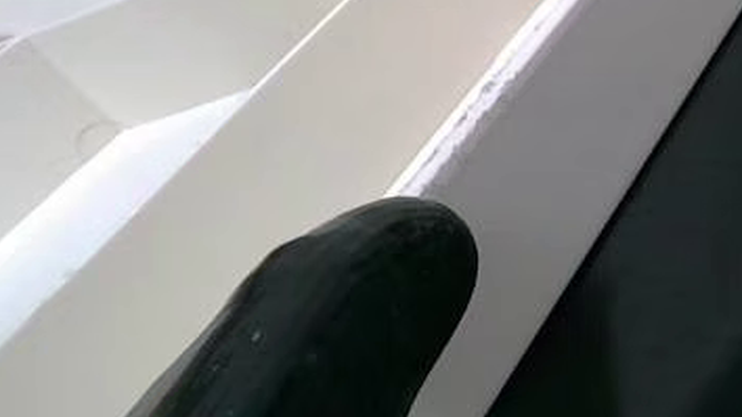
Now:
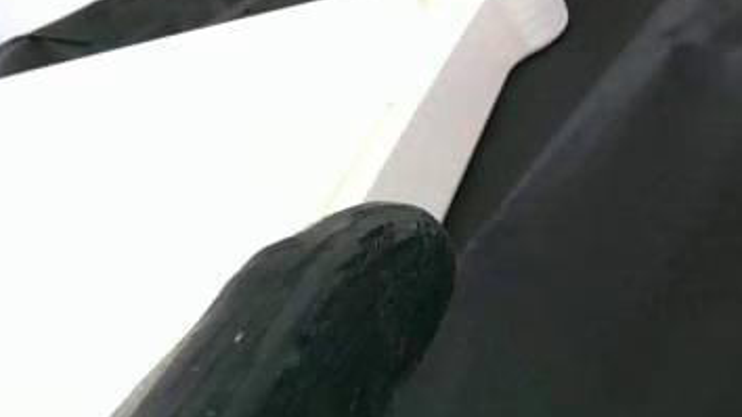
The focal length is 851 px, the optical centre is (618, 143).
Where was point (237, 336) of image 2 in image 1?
on the gripper
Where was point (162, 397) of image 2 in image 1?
on the gripper
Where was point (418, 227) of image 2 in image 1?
on the gripper
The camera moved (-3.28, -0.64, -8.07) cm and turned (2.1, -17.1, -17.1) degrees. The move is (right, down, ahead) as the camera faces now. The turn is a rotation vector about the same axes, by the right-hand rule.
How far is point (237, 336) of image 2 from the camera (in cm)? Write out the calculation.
In image 1: it moves with the camera, so can't triangulate
Depth ~ 6.9 cm
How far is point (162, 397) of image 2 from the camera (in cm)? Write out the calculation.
In image 1: it moves with the camera, so can't triangulate
Depth ~ 6.4 cm
